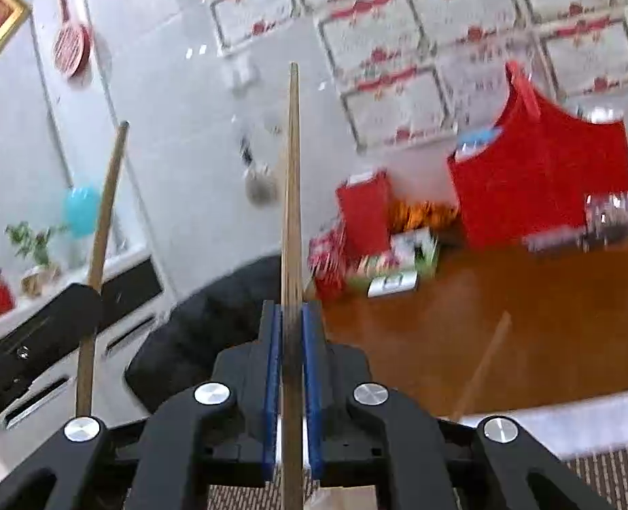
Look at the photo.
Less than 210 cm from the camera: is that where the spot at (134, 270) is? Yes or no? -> Yes
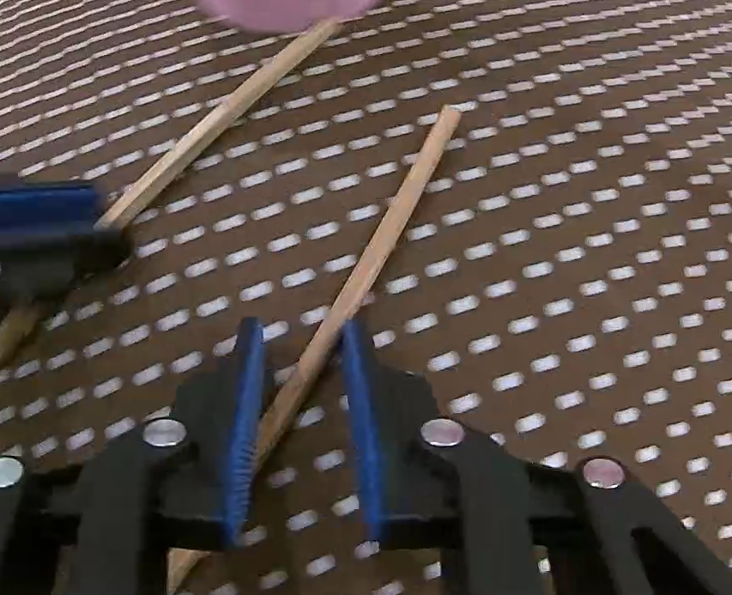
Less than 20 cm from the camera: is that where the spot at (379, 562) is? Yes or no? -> Yes
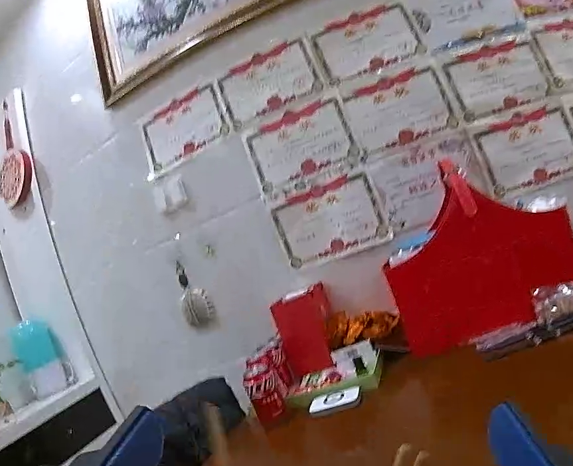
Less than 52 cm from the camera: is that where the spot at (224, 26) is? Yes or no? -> No
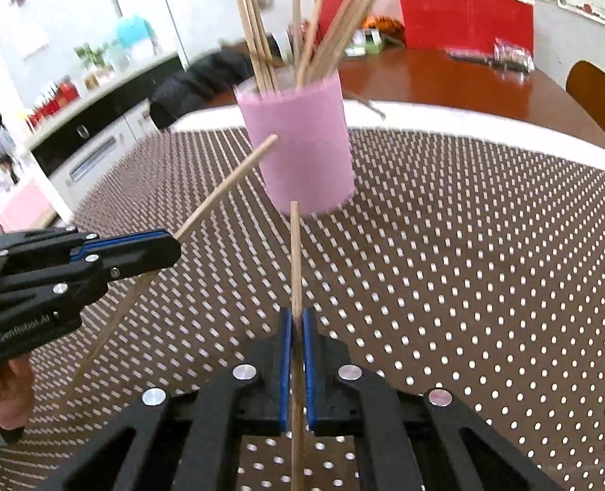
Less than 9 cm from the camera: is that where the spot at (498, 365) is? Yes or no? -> No
